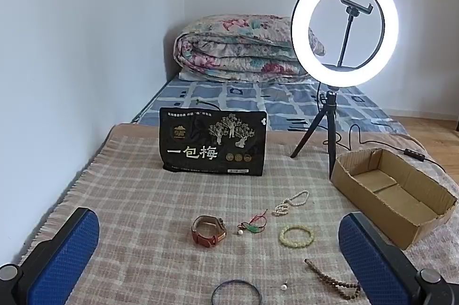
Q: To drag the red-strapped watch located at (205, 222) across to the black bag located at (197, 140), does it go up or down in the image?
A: Up.
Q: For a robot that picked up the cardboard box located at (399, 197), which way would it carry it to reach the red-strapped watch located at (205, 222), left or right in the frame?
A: Left.
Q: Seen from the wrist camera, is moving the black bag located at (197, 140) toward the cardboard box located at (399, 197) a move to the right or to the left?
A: Right.
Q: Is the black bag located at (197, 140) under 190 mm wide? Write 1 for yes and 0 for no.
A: 1
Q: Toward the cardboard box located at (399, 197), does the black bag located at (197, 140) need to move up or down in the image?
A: Down.
